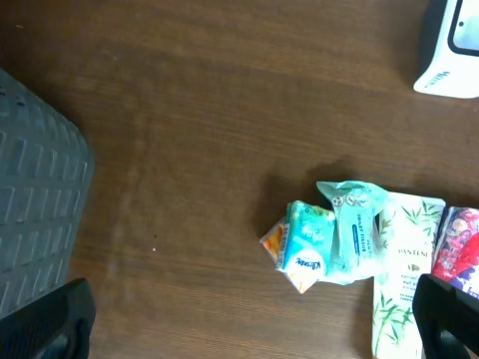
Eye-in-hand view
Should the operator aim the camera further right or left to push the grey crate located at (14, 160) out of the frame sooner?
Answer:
Right.
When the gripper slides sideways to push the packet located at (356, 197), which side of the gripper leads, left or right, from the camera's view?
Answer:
Right.
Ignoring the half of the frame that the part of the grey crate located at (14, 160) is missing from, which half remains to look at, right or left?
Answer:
Left.
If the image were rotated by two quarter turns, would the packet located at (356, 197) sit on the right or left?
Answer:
Left.
